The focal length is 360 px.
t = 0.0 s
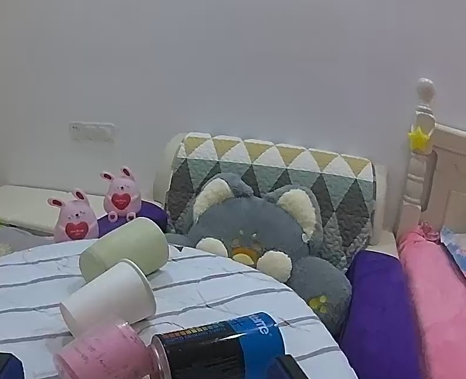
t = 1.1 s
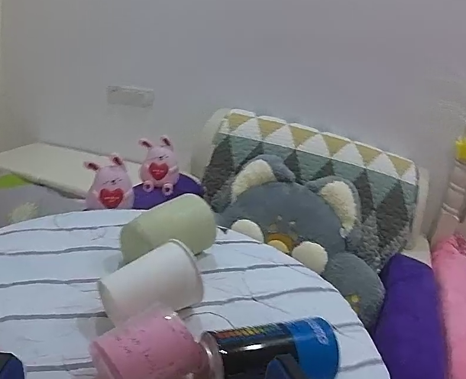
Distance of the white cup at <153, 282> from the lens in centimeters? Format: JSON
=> {"answer_cm": 32.8}
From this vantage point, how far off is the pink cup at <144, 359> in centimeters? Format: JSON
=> {"answer_cm": 23.9}
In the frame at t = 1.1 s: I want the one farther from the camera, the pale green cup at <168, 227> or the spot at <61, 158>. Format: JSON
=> {"answer": "spot at <61, 158>"}
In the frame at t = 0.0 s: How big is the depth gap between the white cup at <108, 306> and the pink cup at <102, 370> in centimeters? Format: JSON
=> {"answer_cm": 8.7}
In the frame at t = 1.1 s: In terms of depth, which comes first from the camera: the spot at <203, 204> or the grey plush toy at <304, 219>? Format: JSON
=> {"answer": "spot at <203, 204>"}
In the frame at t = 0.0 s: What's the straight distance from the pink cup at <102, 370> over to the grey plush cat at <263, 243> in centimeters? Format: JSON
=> {"answer_cm": 75.4}
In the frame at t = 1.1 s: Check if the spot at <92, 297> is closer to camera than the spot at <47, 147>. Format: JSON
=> {"answer": true}
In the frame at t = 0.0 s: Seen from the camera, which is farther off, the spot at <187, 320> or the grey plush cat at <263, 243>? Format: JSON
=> {"answer": "grey plush cat at <263, 243>"}
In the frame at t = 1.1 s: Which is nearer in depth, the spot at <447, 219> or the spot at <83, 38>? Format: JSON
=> {"answer": "spot at <447, 219>"}
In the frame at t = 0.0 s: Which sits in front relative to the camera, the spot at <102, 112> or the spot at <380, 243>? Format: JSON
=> {"answer": "spot at <380, 243>"}
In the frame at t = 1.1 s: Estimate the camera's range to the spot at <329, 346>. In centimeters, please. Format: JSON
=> {"answer_cm": 27.5}
